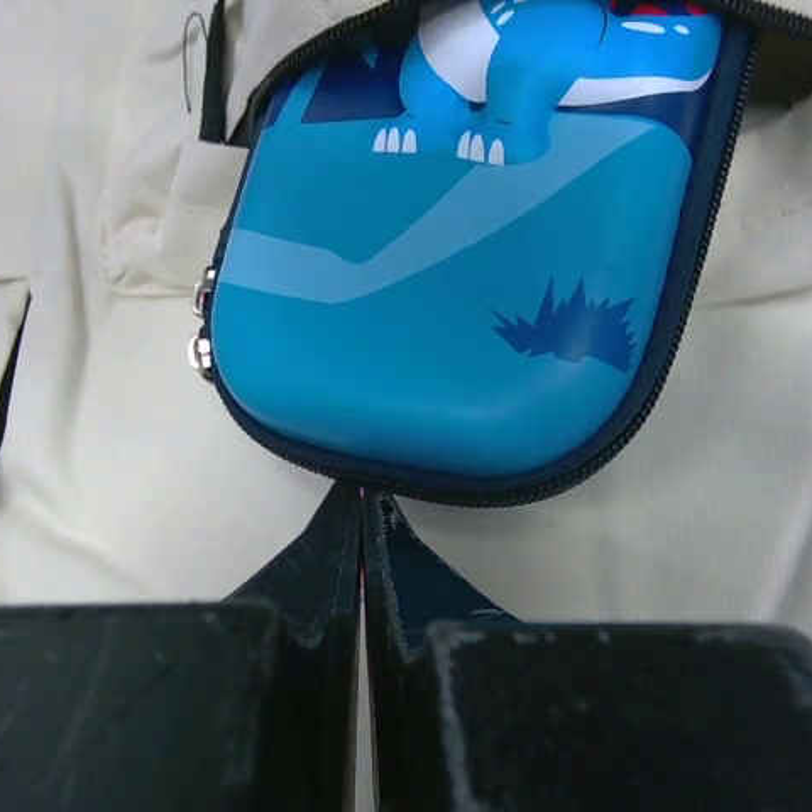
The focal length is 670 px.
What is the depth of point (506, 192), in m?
0.12
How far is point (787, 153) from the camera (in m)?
0.15
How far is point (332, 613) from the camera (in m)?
0.08
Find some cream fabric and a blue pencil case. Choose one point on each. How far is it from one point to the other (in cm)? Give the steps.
Cream fabric: at (748, 508), depth ≈ 14.1 cm
Blue pencil case: at (444, 296), depth ≈ 11.7 cm
Offset in the image plane ≈ 7.9 cm
Depth offset = 14.1 − 11.7 = 2.4 cm
Distance = √(offset in the image plane² + depth offset²) = √(7.9² + 2.4²) = 8.3 cm
